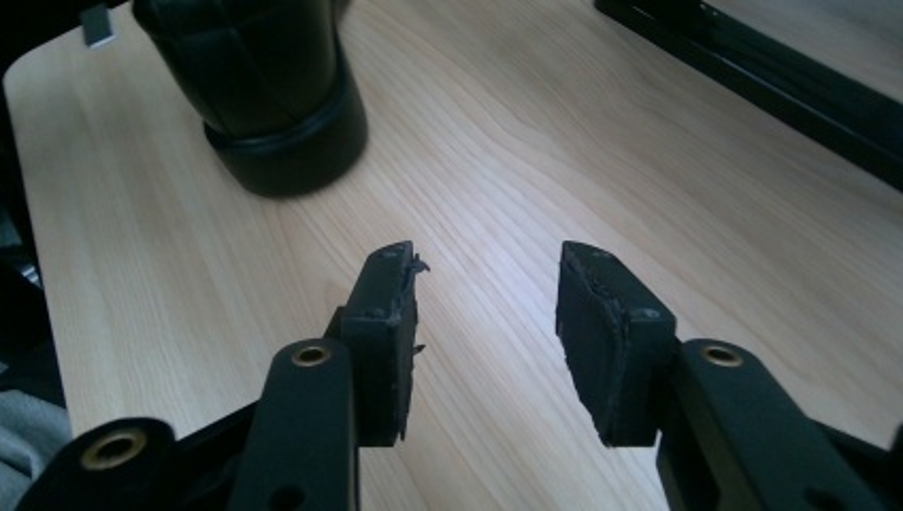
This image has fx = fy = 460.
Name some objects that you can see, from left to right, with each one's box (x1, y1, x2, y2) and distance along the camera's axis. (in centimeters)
- black cylindrical object: [132, 0, 366, 196], 19.5 cm
- black metal rail: [594, 0, 903, 192], 19.8 cm

